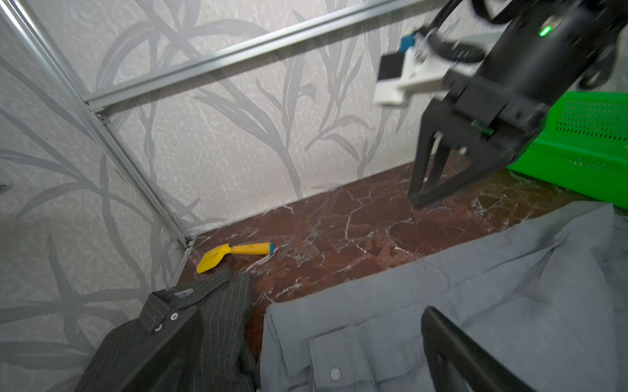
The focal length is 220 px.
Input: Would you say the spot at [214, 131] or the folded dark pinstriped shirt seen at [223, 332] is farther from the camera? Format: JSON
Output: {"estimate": "spot at [214, 131]"}
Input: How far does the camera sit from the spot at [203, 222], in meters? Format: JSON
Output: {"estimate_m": 0.702}
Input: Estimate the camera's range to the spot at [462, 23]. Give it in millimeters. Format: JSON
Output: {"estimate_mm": 561}
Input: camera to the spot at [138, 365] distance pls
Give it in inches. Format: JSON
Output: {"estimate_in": 2.5}
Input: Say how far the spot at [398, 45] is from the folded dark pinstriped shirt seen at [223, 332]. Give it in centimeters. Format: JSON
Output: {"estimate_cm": 69.1}
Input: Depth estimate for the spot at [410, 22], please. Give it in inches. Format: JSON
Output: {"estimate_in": 21.3}
